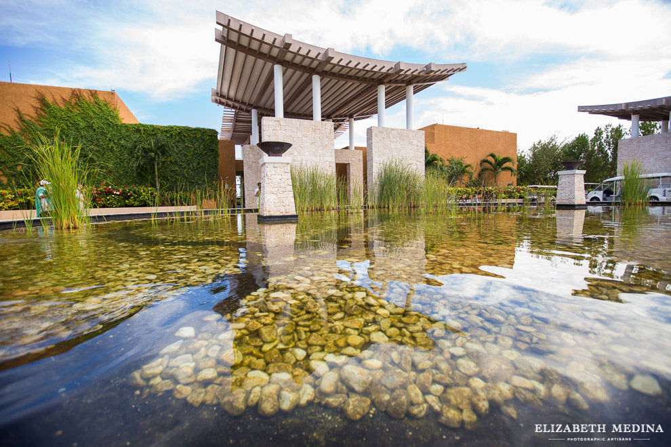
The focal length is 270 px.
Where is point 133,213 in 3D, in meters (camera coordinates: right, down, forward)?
(-5.59, -0.29, 7.45)

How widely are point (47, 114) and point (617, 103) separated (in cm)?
2404

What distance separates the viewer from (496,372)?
708 mm

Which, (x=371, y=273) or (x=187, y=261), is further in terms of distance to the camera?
(x=187, y=261)

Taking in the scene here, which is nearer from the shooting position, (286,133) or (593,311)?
(593,311)

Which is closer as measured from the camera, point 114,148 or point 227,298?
point 227,298

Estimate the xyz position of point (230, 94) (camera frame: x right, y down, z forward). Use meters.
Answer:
(-4.09, -5.01, 10.44)

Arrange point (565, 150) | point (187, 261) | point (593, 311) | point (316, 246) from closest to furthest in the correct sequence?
point (593, 311)
point (187, 261)
point (316, 246)
point (565, 150)

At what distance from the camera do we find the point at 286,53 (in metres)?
7.63

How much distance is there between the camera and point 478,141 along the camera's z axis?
1566 centimetres

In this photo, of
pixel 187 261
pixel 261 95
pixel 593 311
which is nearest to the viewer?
pixel 593 311

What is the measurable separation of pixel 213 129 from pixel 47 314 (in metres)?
12.0

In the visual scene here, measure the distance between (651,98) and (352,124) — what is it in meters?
14.3

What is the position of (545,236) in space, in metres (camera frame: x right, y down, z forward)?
(2.34, 0.14, 3.00)

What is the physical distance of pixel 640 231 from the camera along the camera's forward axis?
10.6ft

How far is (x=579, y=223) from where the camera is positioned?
4.30 metres

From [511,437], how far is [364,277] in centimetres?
102

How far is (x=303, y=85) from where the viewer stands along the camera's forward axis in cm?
1004

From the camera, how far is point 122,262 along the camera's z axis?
195 centimetres

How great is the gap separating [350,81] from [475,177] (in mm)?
9953

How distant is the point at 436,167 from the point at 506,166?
5565 millimetres

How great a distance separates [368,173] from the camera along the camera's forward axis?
9.53 meters

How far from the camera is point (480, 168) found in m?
15.8
